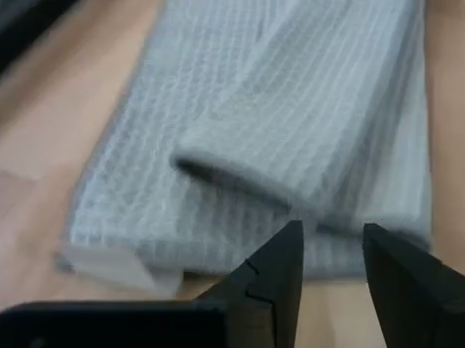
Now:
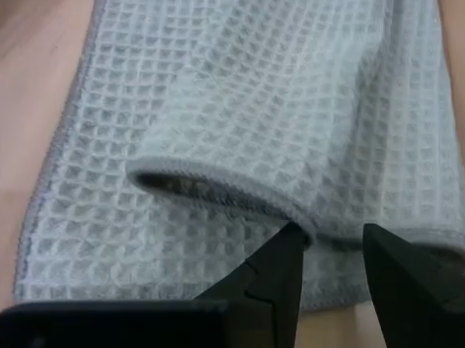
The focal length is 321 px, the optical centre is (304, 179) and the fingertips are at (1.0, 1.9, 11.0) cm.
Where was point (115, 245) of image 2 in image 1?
[142, 210]
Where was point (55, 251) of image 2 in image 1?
[96, 209]
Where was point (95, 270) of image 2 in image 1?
[125, 226]
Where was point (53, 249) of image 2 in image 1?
[95, 208]
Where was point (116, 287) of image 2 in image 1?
[138, 239]
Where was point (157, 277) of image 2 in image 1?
[172, 234]
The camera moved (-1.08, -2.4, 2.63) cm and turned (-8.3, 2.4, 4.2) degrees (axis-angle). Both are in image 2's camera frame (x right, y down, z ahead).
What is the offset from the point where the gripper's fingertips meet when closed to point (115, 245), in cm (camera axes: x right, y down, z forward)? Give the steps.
In image 1: (142, 210)
Lens distortion: small
Corrected for the turn = (142, 210) rotated by (8.3, -2.4, -4.2) degrees = (127, 176)
Parallax in y = 176 - 245 = -69 px
Pixels from centre = 176 - 179 = -3 px
Depth = (focal length × move down - pixels from centre × move ahead) / parallax = (321 × (-2.4) - (-3) × 2.63) / (-69) = (-770.4 - (-7.89)) / (-69) = -762.51 / (-69) = 11.1 cm
Right of the camera = (x - centre x) × depth / focal length = (115 - 304) × 11.1 / 321 = -6.5 cm
Down from the camera = (y - centre y) × depth / focal length = (245 - 179) × 11.1 / 321 = 2.3 cm
From the fingertips = (right, down, depth) - fingertips = (-6.5, 2.3, 11.1) - (1.0, 1.9, 11.0) = (-7.5, 0.4, 0.1) cm
Between the fingers? no
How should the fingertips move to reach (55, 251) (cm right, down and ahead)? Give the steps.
In image 1: (96, 209)
Lens distortion: small
Corrected for the turn = (96, 209) rotated by (8.3, -2.4, -4.2) degrees = (79, 179)
Parallax in y = 179 - 251 = -72 px
Pixels from centre = 179 - 179 = 0 px
Depth = (focal length × move down - pixels from centre × move ahead) / parallax = (321 × (-2.4) - 0 × 2.63) / (-72) = (-770.4 - 0) / (-72) = -770.4 / (-72) = 10.7 cm
Right of the camera = (x - centre x) × depth / focal length = (55 - 304) × 10.7 / 321 = -8.3 cm
Down from the camera = (y - centre y) × depth / focal length = (251 - 179) × 10.7 / 321 = 2.4 cm
From the fingertips = (right, down, depth) - fingertips = (-8.3, 2.4, 10.7) - (1.0, 1.9, 11.0) = (-9.3, 0.5, -0.3) cm
Between the fingers? no
